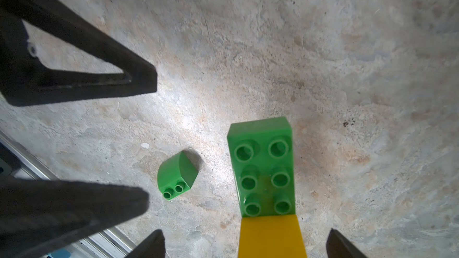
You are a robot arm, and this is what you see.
sideways alignment to the small green brick near (x=178, y=173): 2.7 inches left
tool tip to the small green brick near (x=178, y=173) along axis: 3.3 inches
